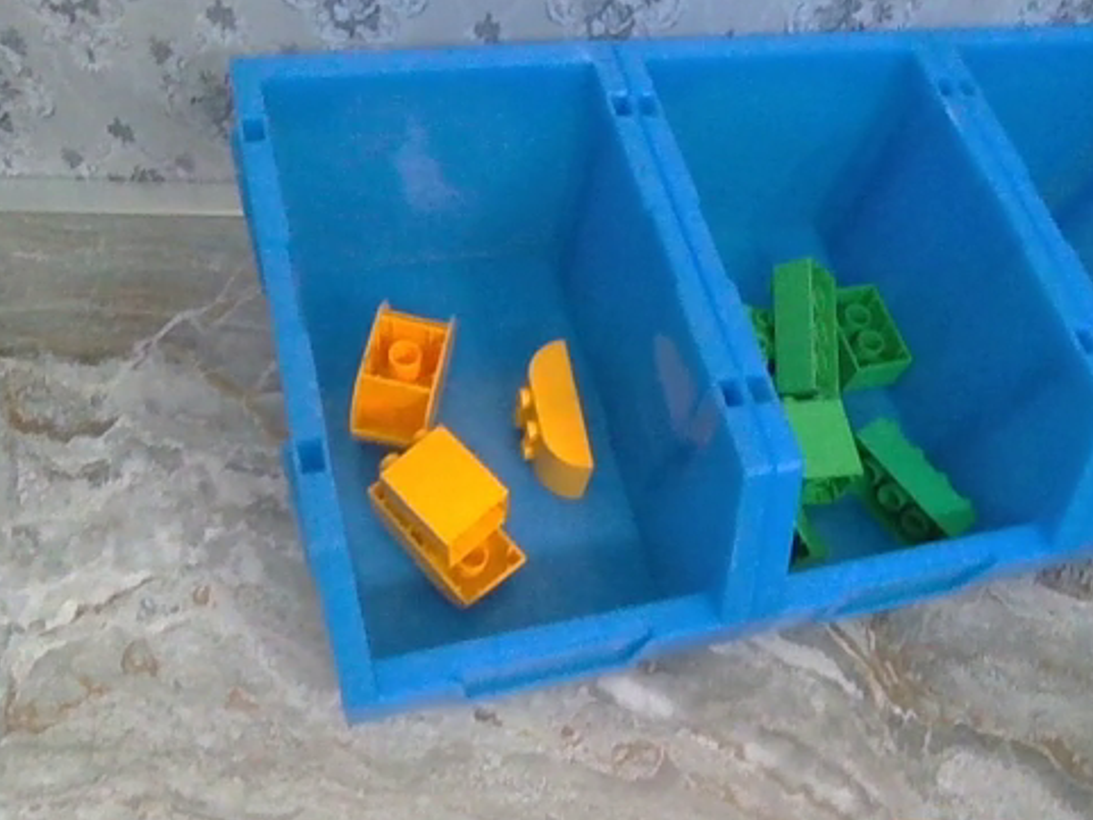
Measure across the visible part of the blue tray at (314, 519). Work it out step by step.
Real size ≈ 24.7 cm
Edge pixels: (738, 40), (832, 616)
Apparent size = sqrt((832 - 738)^2 + (616 - 40)^2) = 584 px
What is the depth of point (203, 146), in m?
0.444
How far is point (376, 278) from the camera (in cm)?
43.1
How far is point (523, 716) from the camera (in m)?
0.366
